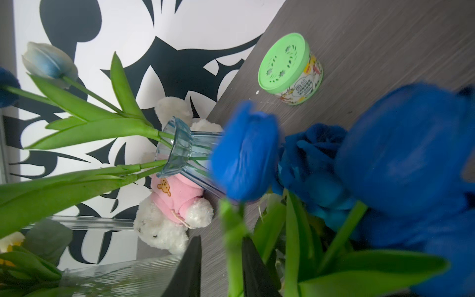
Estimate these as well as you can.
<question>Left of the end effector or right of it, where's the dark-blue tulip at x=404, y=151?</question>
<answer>Right.</answer>
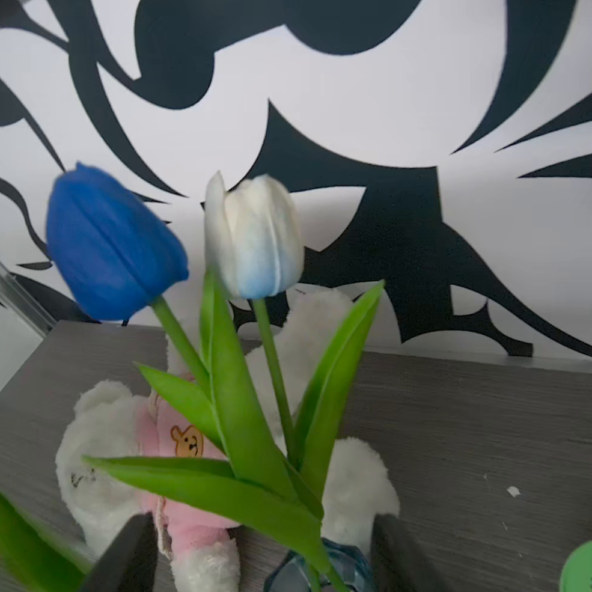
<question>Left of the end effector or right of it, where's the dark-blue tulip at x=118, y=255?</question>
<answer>Left.</answer>
